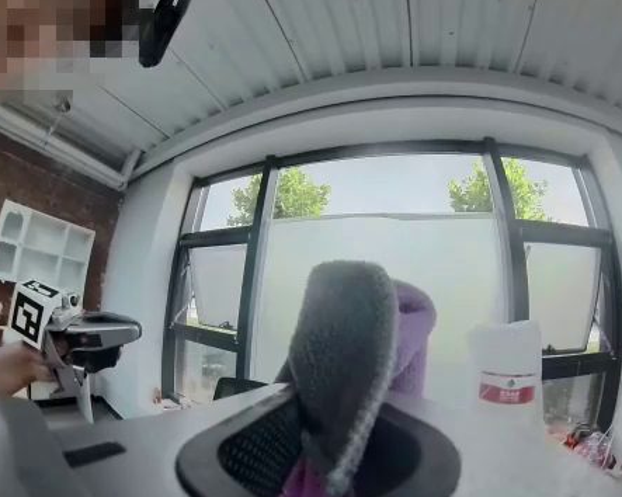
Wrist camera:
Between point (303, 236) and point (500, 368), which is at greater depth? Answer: point (303, 236)
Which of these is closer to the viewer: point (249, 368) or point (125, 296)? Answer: point (249, 368)
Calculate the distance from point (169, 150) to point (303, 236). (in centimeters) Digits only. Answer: 167
